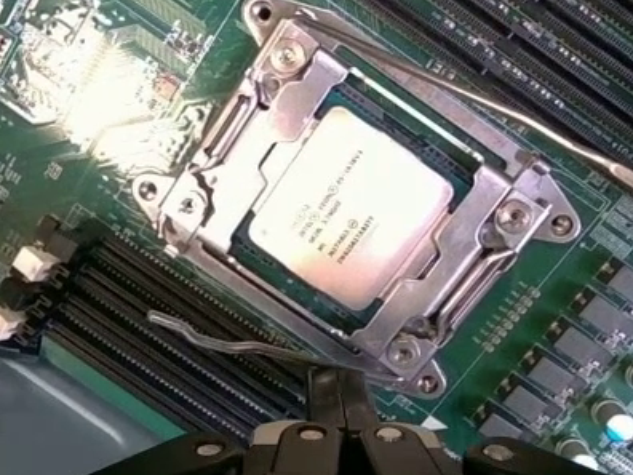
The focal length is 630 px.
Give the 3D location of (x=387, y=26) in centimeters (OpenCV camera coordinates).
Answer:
(1.7, -5.2, 15.3)

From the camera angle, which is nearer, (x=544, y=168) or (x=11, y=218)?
(x=544, y=168)

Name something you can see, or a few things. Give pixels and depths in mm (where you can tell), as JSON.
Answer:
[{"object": "thin lever wire", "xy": [568, 144]}, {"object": "green motherboard", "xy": [96, 8], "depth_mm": 159}, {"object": "cpu", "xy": [349, 207], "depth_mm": 158}]

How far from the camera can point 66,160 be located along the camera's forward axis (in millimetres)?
169

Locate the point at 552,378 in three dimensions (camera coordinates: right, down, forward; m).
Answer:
(0.061, 0.037, 0.167)

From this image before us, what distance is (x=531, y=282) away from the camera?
16.8 centimetres

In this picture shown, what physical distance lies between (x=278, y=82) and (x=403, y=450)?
0.300 feet

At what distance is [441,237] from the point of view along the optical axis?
15.9 centimetres

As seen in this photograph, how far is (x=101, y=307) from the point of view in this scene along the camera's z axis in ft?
0.58

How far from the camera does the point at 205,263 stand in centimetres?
17.0

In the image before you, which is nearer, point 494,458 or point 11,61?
point 494,458

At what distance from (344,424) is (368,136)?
2.68 inches

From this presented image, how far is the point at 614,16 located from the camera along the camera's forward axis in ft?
0.49

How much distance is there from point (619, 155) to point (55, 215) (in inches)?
5.87

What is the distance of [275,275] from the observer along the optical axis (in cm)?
17.0

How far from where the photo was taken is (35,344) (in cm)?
17.5

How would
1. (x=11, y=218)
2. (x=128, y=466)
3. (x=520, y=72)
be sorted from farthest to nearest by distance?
(x=11, y=218)
(x=520, y=72)
(x=128, y=466)

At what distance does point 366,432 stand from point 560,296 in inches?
3.02
